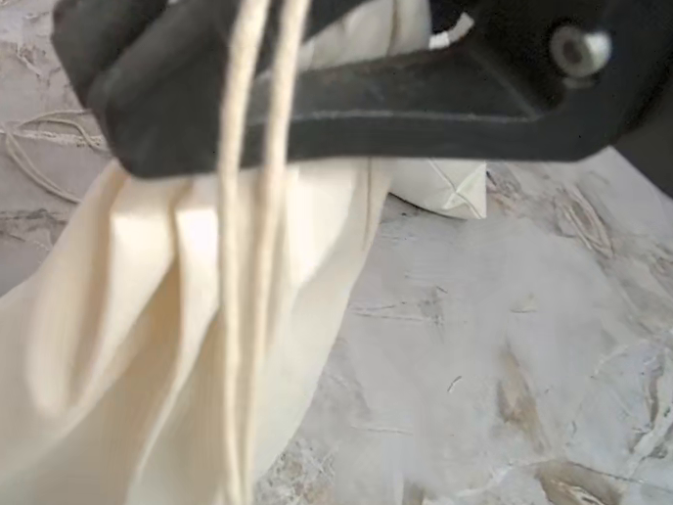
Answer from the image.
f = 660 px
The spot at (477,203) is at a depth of 49.7 cm.
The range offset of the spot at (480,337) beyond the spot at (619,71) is 34.4 cm.
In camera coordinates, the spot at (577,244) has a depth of 52.6 cm.
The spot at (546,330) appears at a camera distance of 46.1 cm.
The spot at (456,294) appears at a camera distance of 45.6 cm.
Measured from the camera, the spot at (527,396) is 42.3 cm away.
